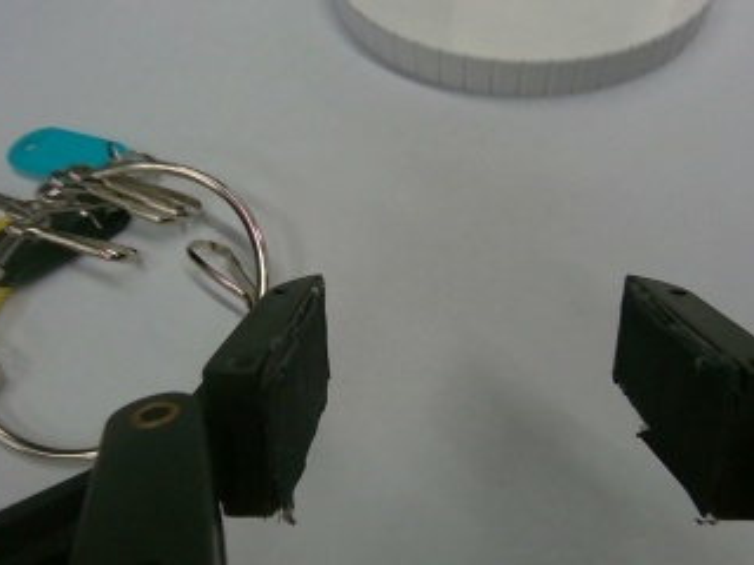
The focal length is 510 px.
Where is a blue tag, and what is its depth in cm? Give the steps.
Pixel: (48, 149)
Edges: (10, 160), (107, 140)
Apparent size = √((107 - 10)² + (160 - 140)²) = 99 px
Physical size ≈ 3.6 cm
Depth = focal length · physical size / apparent size = 510 · 3.6 / 99 = 18.5 cm
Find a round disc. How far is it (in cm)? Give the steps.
Pixel: (524, 48)
Edges: (368, 48), (682, 48)
Apparent size = 682 - 368 = 314 px
Physical size ≈ 12.4 cm
Depth = focal length · physical size / apparent size = 510 · 12.4 / 314 = 20.1 cm
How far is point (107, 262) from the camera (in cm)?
16.3
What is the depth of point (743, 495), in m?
0.070
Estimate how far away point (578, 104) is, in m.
0.191
